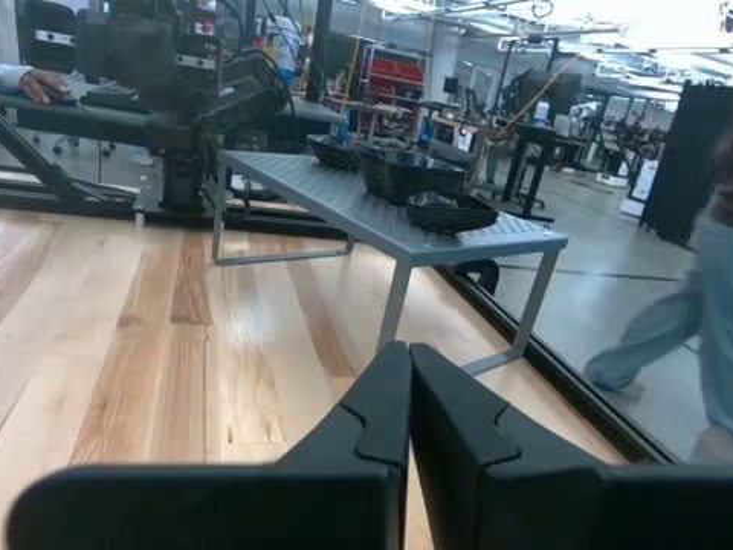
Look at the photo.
foreground pick, pixel (x=446, y=135) vs pixel (x=150, y=347) = pixel (x=150, y=347)
pixel (x=382, y=67) distance from pixel (x=515, y=43) (feet) = 3.4
farther from lens, pixel (x=202, y=445) or pixel (x=515, y=43) = pixel (x=515, y=43)
